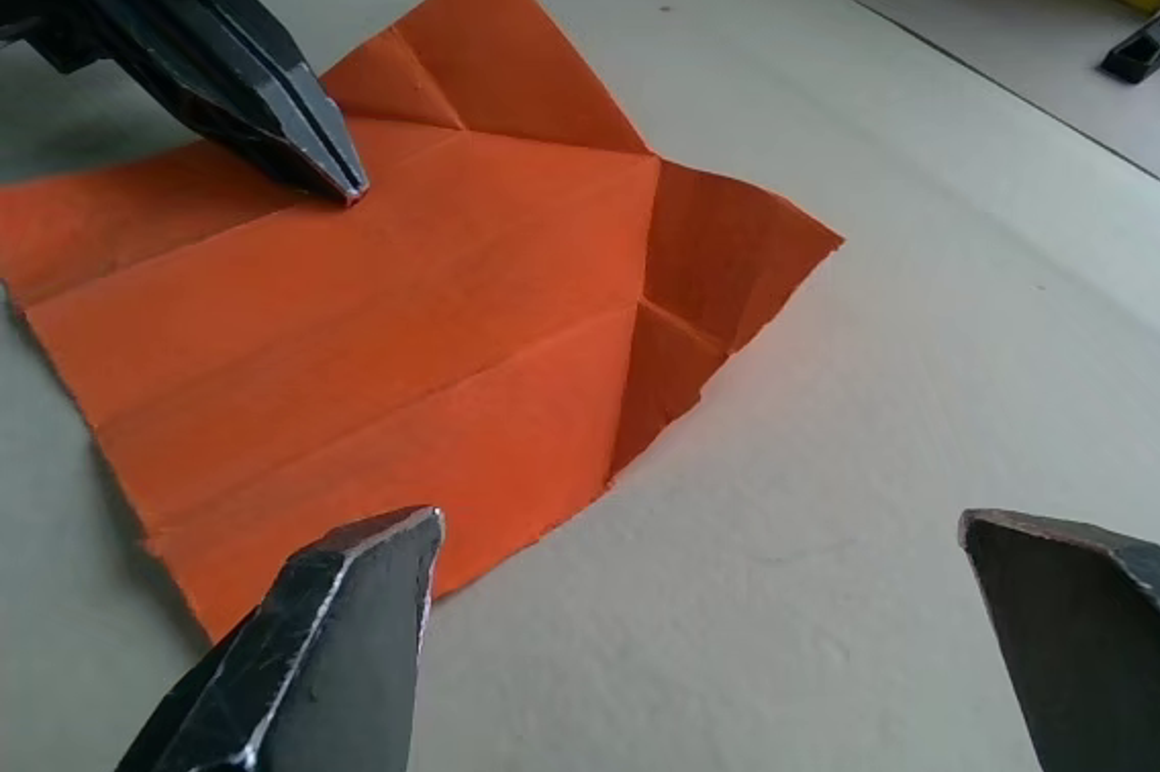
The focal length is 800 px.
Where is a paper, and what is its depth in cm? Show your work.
Pixel: (288, 364)
Edge pixels: (106, 455), (657, 155)
Span in pixels = sqrt((657 - 106)^2 + (455 - 155)^2) = 627 px
Actual span: about 14.9 cm
Distance = focal length * actual span / span in pixels = 800 * 14.9 / 627 = 19.0 cm
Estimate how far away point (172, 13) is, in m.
0.175
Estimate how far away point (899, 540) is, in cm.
15.9
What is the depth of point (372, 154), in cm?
21.4
